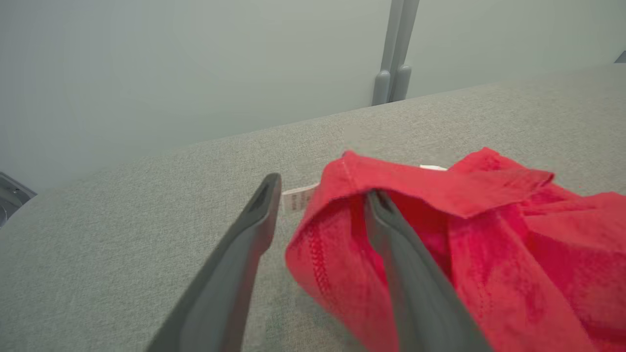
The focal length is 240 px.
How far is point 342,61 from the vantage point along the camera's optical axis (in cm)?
49.9

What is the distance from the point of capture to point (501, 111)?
0.274m

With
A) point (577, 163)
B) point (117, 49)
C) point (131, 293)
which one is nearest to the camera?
point (131, 293)

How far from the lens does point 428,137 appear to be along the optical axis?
0.842 ft

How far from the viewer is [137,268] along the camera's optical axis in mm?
188

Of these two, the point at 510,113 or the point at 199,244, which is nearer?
the point at 199,244

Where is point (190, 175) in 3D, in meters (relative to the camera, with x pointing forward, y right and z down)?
(0.247, -0.127, 0.006)

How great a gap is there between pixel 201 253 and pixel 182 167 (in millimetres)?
107

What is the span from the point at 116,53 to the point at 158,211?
0.332 m

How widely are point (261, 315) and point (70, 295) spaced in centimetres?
15.8

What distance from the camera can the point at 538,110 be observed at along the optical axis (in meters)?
0.277

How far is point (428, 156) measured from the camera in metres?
0.240

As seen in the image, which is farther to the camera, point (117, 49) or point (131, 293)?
point (117, 49)

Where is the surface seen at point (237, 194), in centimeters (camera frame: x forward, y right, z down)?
(22.6, -7.1, 2.4)

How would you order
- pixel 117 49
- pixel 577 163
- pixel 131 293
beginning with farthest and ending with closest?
pixel 117 49
pixel 577 163
pixel 131 293

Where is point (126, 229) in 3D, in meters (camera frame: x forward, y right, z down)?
(0.212, -0.168, 0.054)

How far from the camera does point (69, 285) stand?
0.184m

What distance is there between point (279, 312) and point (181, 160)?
193mm

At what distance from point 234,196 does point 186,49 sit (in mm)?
335

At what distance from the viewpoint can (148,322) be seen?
6.42 inches

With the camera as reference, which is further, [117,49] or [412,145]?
[117,49]

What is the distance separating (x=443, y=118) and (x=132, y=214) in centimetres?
34.1

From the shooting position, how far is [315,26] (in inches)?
17.27
